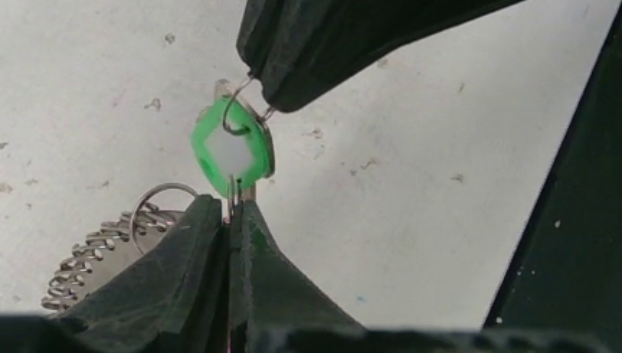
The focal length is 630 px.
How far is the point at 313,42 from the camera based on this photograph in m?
0.12

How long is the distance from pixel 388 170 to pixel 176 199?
10.0 cm

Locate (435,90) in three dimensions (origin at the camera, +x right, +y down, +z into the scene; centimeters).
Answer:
(6.3, -4.4, 32.3)

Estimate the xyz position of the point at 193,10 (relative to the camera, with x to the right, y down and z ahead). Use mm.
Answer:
(-60, -85, 310)

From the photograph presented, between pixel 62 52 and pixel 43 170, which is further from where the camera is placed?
pixel 62 52

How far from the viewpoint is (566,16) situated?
357 millimetres

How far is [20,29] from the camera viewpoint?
0.29 m

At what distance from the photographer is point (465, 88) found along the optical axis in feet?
1.07

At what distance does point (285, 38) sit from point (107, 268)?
0.17 meters

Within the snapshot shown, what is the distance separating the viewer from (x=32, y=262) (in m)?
0.25

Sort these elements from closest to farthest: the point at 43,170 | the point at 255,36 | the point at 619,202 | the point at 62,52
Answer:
the point at 255,36 < the point at 43,170 < the point at 62,52 < the point at 619,202

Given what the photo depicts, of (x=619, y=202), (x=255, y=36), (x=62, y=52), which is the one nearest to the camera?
(x=255, y=36)

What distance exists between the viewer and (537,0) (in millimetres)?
357

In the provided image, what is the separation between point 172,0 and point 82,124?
81mm

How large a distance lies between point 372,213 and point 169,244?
19.2 centimetres

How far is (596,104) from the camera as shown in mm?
338

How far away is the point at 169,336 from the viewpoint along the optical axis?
68mm

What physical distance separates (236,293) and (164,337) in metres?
0.02

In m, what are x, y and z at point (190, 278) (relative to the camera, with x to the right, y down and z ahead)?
(-0.018, 0.015, 0.092)

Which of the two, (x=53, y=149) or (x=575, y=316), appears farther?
(x=575, y=316)

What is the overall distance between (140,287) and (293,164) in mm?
206

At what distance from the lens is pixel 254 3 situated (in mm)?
125

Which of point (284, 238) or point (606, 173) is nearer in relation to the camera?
point (284, 238)
